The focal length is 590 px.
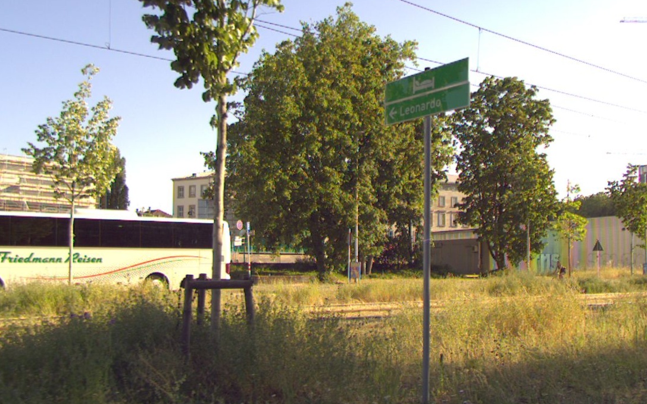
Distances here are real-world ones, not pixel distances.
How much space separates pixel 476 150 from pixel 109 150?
37.0 meters

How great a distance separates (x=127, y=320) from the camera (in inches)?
231

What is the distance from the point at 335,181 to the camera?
1364 inches

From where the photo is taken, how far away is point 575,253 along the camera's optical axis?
58.6 m

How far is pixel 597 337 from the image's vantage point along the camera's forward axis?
8.17m

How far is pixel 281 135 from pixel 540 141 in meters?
26.7

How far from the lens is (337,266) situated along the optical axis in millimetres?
42701

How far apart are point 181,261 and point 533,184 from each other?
15.4 m

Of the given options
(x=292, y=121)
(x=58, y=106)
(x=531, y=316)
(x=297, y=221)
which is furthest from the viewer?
(x=297, y=221)

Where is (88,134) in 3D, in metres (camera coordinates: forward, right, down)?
(16.25, -6.44, -1.78)

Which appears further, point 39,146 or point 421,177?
point 421,177

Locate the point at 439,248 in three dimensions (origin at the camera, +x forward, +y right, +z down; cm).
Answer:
(6044, 1198, 466)

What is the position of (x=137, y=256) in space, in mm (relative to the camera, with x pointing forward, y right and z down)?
(23854, -7621, 2128)

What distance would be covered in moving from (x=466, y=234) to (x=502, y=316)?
158ft

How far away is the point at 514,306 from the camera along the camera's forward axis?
9.23m

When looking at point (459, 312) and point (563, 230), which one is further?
point (563, 230)

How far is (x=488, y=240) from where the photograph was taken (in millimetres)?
54193

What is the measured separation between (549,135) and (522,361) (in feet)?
148

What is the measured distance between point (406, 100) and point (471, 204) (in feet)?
157

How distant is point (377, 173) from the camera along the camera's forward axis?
39.6 meters

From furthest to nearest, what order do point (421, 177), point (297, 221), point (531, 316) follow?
point (421, 177) > point (297, 221) > point (531, 316)

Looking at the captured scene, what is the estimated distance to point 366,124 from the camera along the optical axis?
36248mm

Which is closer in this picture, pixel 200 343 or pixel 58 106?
pixel 200 343
